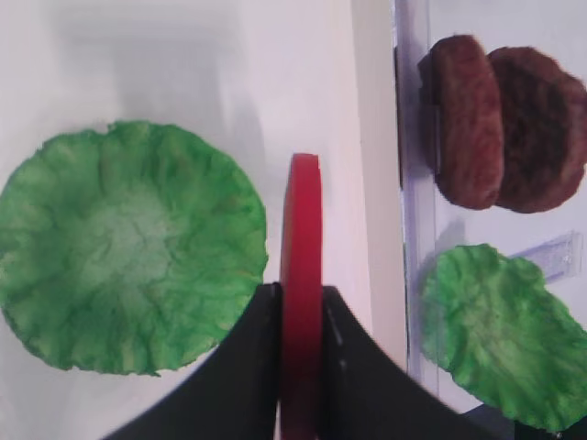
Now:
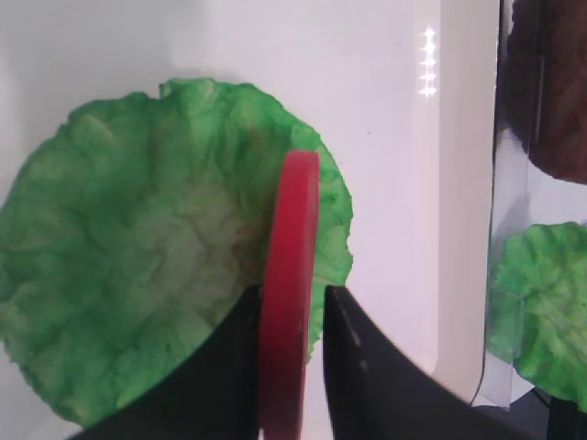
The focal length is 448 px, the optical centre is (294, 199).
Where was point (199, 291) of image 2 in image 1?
[138, 271]
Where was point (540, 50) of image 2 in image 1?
[438, 99]
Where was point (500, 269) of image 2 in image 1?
[429, 282]
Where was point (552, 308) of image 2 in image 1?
[475, 320]
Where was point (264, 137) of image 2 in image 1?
[189, 160]
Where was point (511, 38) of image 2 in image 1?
[420, 91]
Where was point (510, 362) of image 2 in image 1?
[444, 368]
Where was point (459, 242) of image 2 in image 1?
[381, 255]
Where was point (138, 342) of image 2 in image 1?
[90, 304]
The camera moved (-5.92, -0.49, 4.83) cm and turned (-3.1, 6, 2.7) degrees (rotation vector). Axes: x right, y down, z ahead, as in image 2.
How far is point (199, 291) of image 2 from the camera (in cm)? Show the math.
In image 1: (138, 271)
Lens distortion: small
Corrected for the turn = (138, 271) rotated by (3.1, -6, -2.7) degrees = (88, 257)
Parallax in x = 88 - 199 = -111 px
Pixels from centre = 88 - 294 = -206 px
Depth = (focal length · move right - pixels from centre · move ahead) / parallax = (448 · (-5.92) - (-206) · 4.83) / (-111) = (-2652.16 - (-994.98)) / (-111) = -1657.18 / (-111) = 14.9 cm
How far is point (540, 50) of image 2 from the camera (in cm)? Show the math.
In image 1: (438, 99)
Lens distortion: small
Corrected for the turn = (438, 99) rotated by (3.1, -6, -2.7) degrees = (384, 71)
Parallax in x = 384 - 540 = -156 px
Pixels from centre = 384 - 294 = 90 px
Depth = (focal length · move right - pixels from centre · move ahead) / parallax = (448 · (-5.92) - 90 · 4.83) / (-156) = (-2652.16 - 434.7) / (-156) = -3086.86 / (-156) = 19.8 cm
